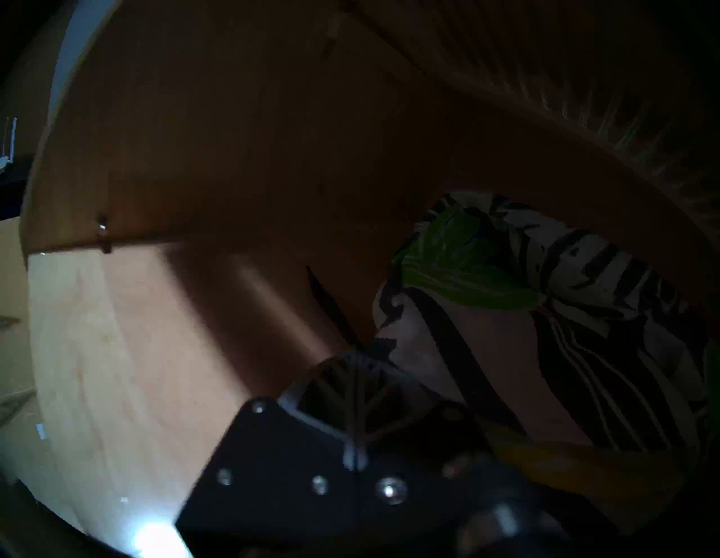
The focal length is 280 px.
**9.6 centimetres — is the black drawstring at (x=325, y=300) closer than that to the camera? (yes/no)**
no

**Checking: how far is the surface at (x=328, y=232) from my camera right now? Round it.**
21 centimetres

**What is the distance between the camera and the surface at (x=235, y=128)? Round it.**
13 centimetres

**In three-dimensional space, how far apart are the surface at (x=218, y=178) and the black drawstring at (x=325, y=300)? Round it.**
9 centimetres

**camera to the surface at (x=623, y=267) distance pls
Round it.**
13 centimetres

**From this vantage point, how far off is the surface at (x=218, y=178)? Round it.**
14 centimetres

